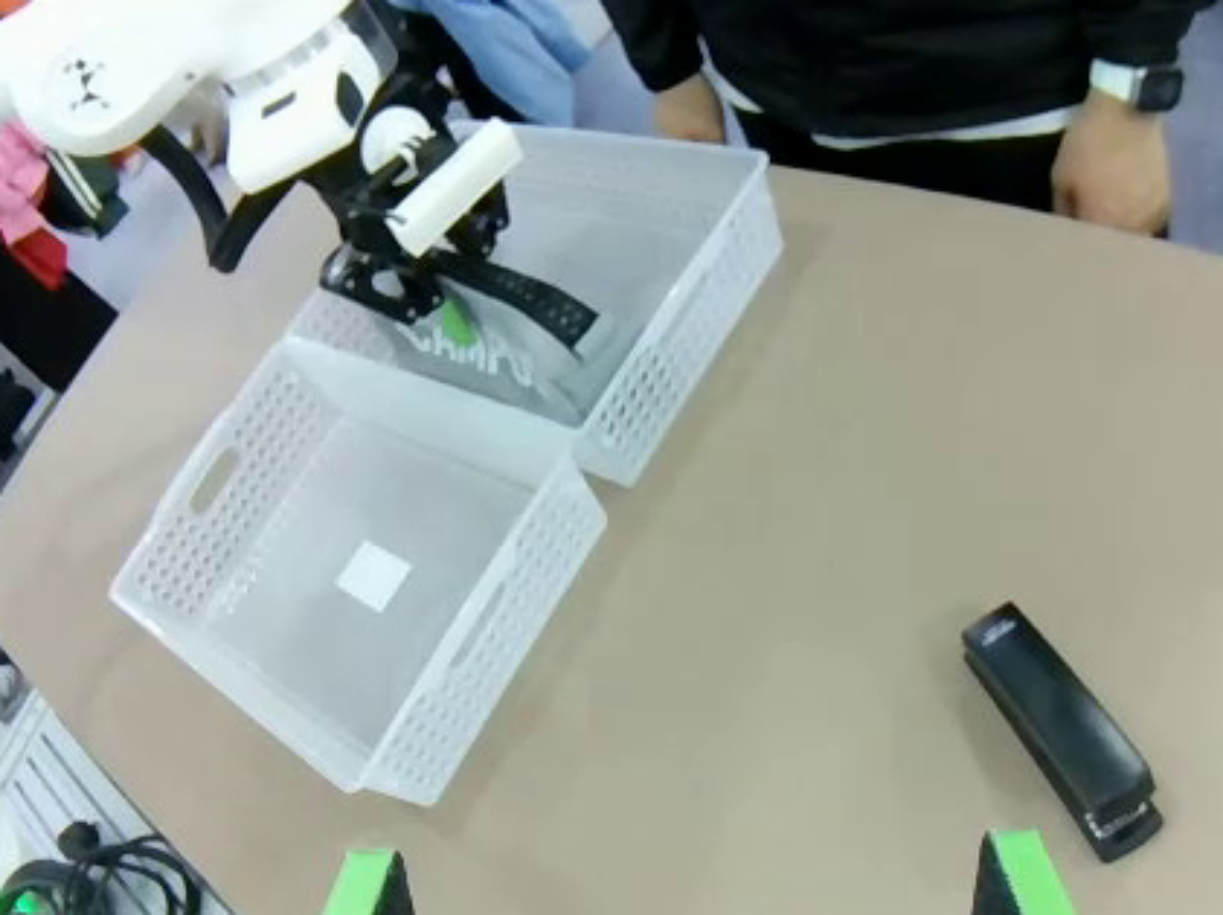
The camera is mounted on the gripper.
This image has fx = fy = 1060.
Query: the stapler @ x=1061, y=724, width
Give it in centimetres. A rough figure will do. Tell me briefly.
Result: The real width of the stapler @ x=1061, y=724 is roughly 4 cm.
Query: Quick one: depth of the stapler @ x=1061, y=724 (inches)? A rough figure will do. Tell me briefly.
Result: The distance between the lens and the stapler @ x=1061, y=724 is 16 in.
